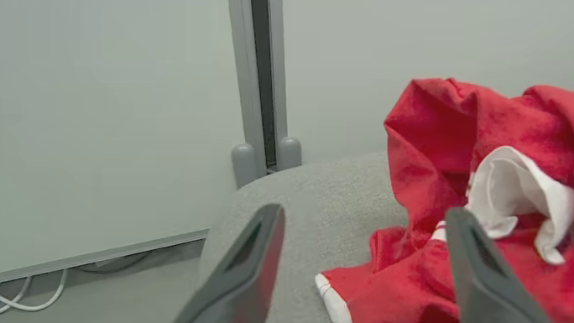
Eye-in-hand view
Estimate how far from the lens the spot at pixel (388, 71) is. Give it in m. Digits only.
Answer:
0.71
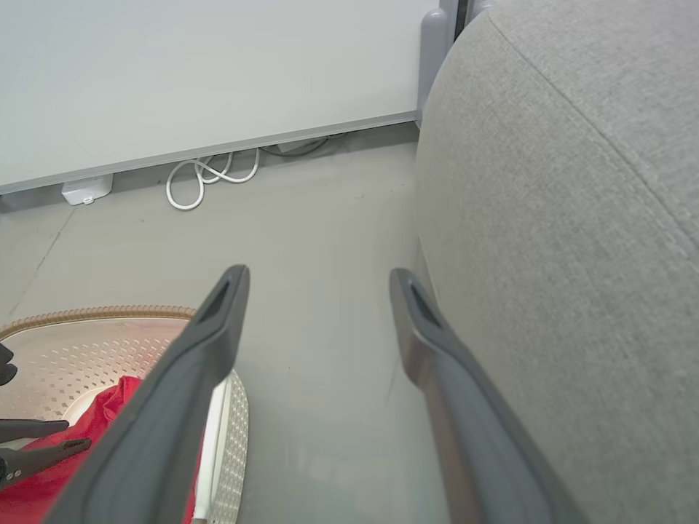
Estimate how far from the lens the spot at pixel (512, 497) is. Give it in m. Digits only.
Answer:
0.05
